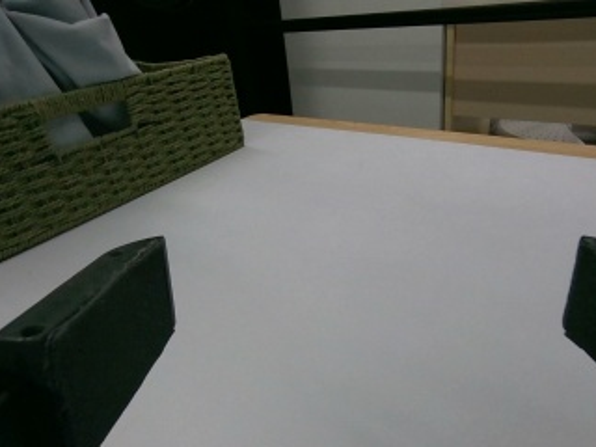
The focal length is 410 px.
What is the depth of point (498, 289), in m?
0.25
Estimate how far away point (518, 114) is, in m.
1.41
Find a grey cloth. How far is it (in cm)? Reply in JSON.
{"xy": [23, 49], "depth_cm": 34.4}
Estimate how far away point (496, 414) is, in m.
0.18
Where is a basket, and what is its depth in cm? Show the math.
Position in the image: (23, 190)
Endpoints: (48, 97), (100, 213)
Apparent size = √((100 - 48)² + (213 - 97)²) = 127 px
Real size ≈ 11.5 cm
Depth = focal length × real size / apparent size = 410 × 11.5 / 127 = 37.1 cm
